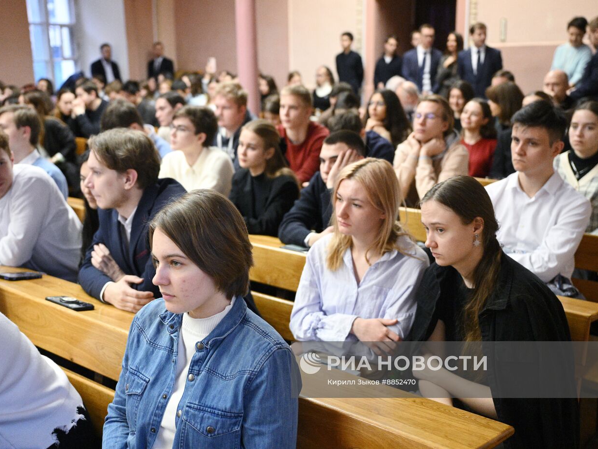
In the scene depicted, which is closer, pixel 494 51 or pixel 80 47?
pixel 494 51

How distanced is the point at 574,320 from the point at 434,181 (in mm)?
1875

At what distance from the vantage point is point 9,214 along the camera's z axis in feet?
10.3

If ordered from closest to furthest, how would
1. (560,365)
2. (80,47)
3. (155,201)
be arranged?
(560,365) < (155,201) < (80,47)

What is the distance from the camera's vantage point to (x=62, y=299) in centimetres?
243

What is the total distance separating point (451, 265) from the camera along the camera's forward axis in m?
2.12

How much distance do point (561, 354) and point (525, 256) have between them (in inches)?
33.2

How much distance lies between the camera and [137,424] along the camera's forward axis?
1.65 m

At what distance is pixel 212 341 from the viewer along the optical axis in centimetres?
159

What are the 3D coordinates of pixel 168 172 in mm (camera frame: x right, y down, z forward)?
(-908, -360, 4548)

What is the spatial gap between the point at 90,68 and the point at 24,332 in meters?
12.3

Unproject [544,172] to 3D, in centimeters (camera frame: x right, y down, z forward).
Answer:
(108, -23, 289)

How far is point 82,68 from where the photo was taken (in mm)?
14217

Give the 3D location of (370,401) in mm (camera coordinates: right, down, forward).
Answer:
(182, 450, 1675)

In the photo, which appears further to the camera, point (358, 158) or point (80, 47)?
point (80, 47)

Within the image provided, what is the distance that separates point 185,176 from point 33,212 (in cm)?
142

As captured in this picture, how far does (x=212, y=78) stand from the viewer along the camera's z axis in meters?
10.4

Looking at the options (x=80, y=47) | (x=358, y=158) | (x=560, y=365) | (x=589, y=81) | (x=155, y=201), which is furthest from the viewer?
(x=80, y=47)

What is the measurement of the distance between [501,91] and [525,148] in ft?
9.85

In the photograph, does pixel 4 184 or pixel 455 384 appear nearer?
pixel 455 384

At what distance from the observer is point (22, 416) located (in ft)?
5.80

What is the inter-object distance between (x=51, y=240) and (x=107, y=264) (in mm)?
701

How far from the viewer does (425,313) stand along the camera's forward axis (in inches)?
86.9
